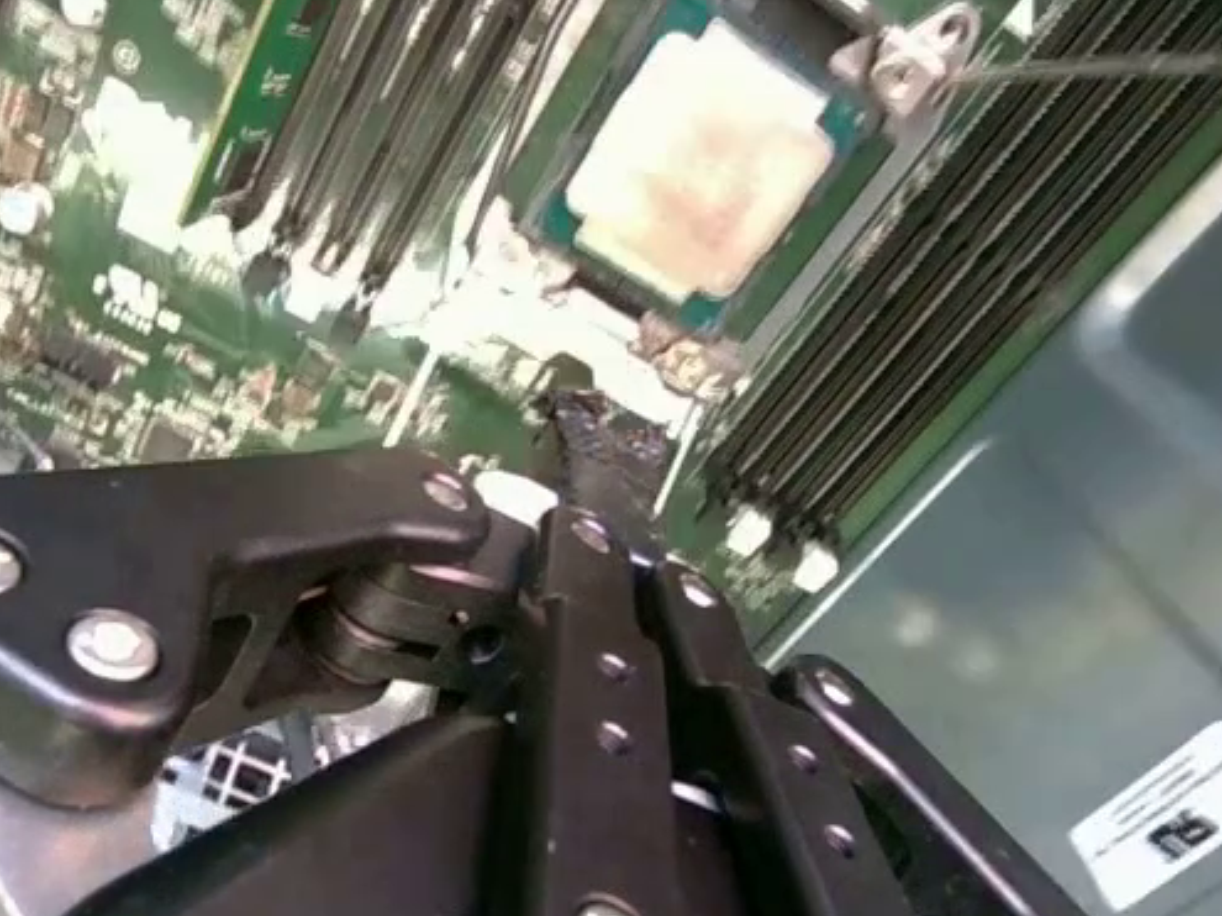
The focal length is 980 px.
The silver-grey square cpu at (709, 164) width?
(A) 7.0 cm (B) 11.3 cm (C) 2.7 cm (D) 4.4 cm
(D)
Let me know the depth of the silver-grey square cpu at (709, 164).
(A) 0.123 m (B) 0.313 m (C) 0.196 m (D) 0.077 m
(C)
